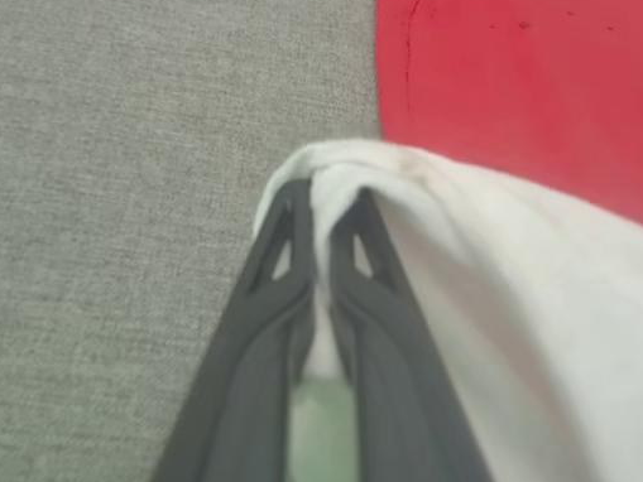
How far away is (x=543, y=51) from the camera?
229 mm

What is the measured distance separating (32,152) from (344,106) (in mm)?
90

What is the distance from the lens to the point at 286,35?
0.208 m

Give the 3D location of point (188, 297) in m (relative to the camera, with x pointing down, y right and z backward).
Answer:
(0.012, -0.030, -0.146)

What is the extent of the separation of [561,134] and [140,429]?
15.4 cm

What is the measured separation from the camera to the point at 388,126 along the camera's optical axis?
0.186 m

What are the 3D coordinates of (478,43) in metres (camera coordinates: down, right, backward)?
(-0.074, 0.058, -0.222)

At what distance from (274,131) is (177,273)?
0.054 metres

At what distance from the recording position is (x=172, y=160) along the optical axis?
0.166m

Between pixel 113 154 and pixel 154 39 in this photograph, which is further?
pixel 154 39

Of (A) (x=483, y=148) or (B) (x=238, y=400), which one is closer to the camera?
(B) (x=238, y=400)

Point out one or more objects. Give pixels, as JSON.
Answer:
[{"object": "sleeve", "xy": [613, 324]}]

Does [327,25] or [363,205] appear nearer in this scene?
[363,205]

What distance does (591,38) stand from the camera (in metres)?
0.246

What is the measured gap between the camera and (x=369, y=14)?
22.7cm

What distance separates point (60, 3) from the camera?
0.634ft

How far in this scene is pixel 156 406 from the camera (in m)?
0.132
